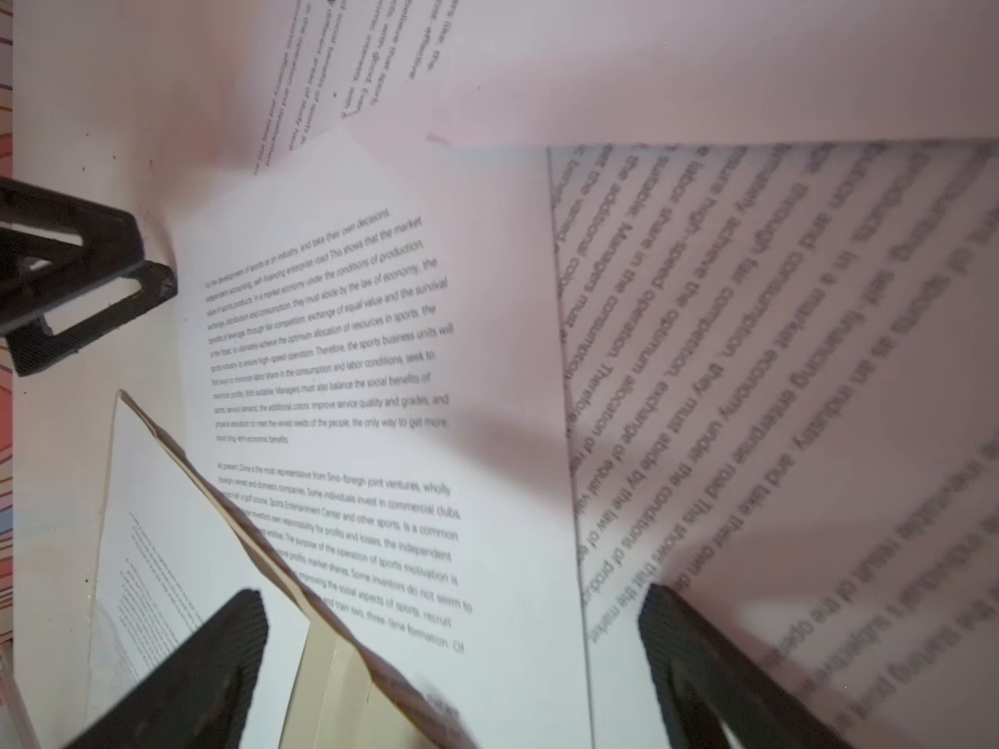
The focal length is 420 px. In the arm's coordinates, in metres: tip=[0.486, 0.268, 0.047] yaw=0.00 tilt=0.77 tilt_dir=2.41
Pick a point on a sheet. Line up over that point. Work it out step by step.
Sheet: pixel (815, 305)
Where the gripper would land: (507, 565)
Offset right in the image: about 0.067 m
Offset up in the image: about 0.062 m
Image right, in the arm's axes = (cos(yaw), sin(yaw)) = (cos(0.00), sin(0.00)) = (1.000, 0.000)
Image up, in the arm's axes = (-sin(yaw), cos(yaw)) = (0.000, 1.000)
Move = offset right * image right + offset up * image up = 0.067 * (1.000, 0.000) + 0.062 * (0.000, 1.000) = (0.067, 0.062) m
New position = tip + move = (0.486, 0.268) + (0.067, 0.062) = (0.553, 0.330) m
Length of the move = sqrt(0.067^2 + 0.062^2) = 0.091 m
Lined up already (within 0.02 m)? 0.091 >= 0.02, so no
